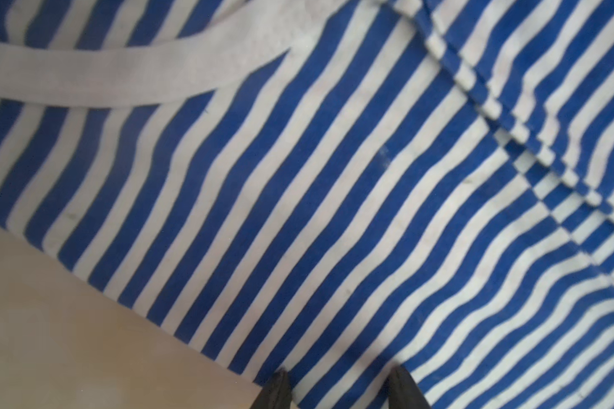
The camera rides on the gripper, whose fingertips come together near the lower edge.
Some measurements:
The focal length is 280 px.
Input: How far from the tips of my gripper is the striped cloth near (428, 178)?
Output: Around 7.2 centimetres.
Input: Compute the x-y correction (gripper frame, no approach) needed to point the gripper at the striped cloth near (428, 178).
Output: Right by 2.7 centimetres, then up by 6.5 centimetres.
